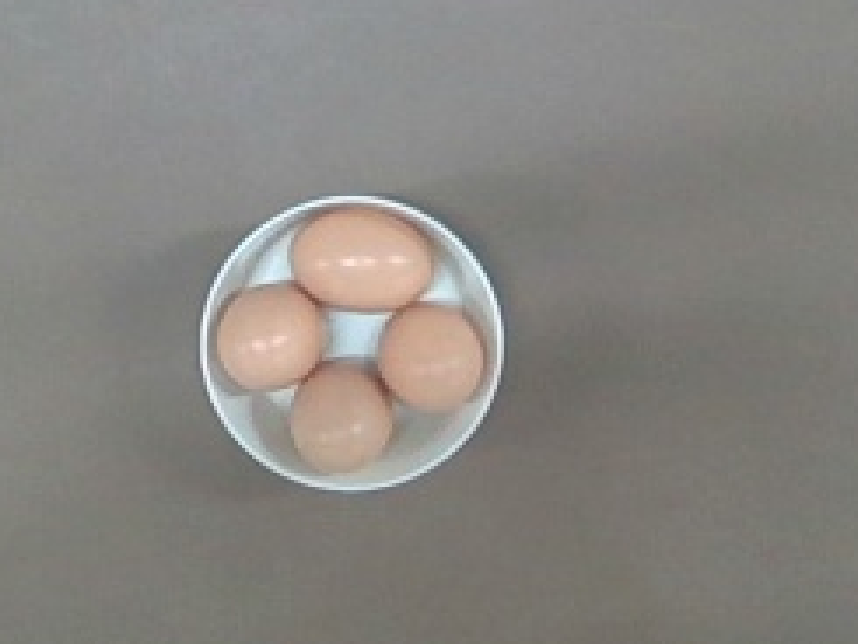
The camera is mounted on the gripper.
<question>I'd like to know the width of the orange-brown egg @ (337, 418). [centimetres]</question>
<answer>Approximately 4.0cm.</answer>
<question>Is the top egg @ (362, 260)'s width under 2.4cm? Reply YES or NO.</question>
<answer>NO</answer>
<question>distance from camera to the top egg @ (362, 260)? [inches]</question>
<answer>21.0in or so.</answer>
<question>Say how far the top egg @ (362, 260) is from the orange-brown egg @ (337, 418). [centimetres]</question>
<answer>Straight line: 6.3cm.</answer>
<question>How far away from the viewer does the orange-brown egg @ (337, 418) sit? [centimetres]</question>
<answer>Its depth is about 53.4cm.</answer>
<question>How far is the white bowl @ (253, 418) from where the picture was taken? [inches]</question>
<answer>21.5in or so.</answer>
